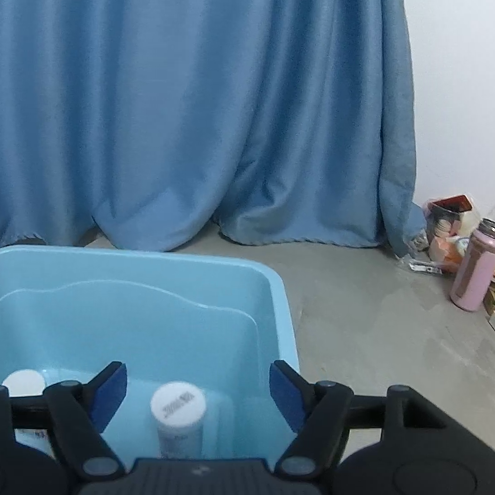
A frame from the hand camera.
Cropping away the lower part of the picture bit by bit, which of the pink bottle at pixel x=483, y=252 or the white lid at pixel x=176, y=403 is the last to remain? the pink bottle
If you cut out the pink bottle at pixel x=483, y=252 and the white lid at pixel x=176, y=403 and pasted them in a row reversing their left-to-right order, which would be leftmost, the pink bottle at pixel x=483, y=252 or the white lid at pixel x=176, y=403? the pink bottle
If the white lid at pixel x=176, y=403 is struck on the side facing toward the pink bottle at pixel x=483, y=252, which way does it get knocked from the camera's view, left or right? left
